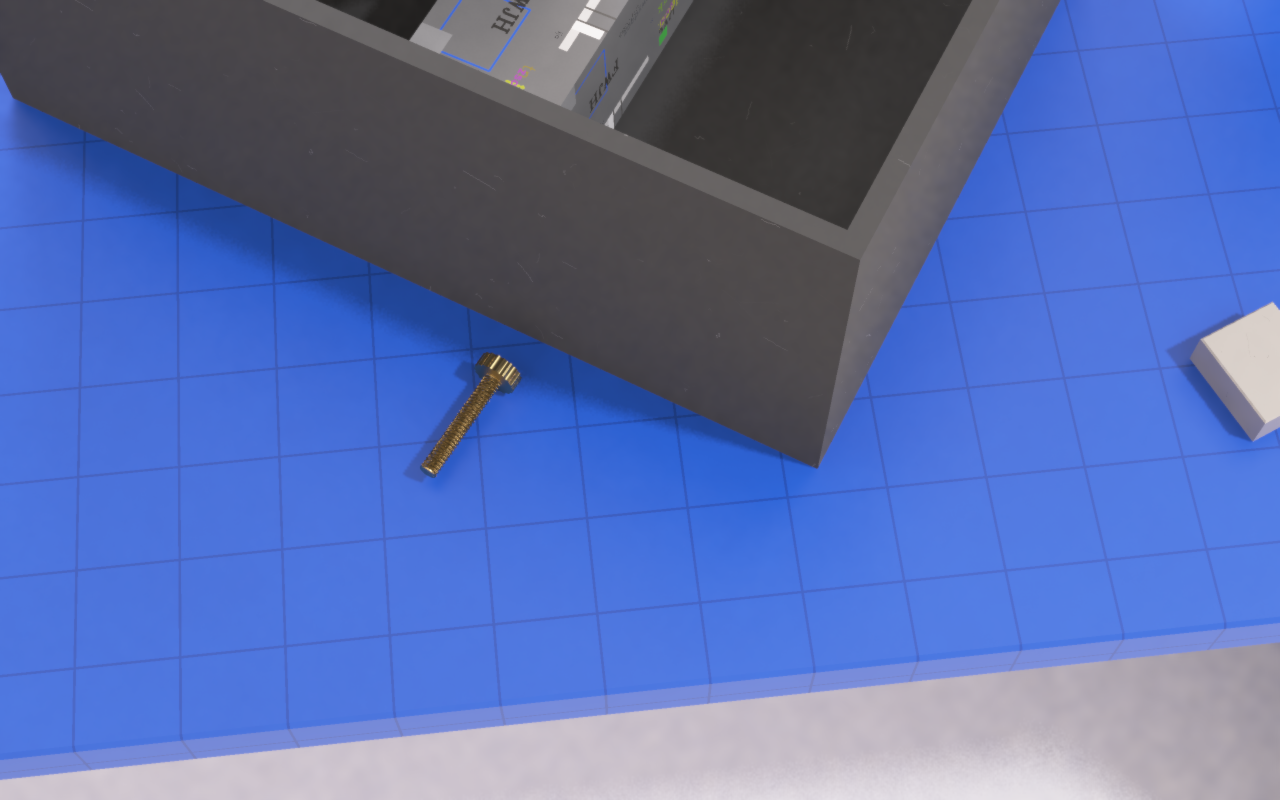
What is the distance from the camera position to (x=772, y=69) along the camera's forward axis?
0.870 meters

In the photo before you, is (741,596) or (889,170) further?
(741,596)

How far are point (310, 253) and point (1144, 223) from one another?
36.3 centimetres

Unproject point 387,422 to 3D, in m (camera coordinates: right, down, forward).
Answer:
(-0.105, 0.009, 0.796)

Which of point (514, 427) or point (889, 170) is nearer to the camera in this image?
point (889, 170)

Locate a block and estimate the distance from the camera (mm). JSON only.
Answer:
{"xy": [1246, 369], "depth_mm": 786}

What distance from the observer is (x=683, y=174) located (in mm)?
649

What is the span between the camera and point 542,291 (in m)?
0.771

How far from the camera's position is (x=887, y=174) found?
64.9 centimetres

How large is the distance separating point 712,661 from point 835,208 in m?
0.213

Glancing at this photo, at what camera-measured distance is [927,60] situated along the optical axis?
34.35 inches

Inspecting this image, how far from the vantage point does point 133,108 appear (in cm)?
81.3

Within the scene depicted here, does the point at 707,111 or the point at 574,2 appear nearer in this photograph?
the point at 574,2

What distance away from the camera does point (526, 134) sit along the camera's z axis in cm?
67.1

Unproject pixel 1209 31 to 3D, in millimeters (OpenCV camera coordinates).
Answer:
(262, -169, 883)

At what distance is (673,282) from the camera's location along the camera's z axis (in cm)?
71.1

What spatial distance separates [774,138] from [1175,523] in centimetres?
24.1

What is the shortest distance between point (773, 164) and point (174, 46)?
263mm
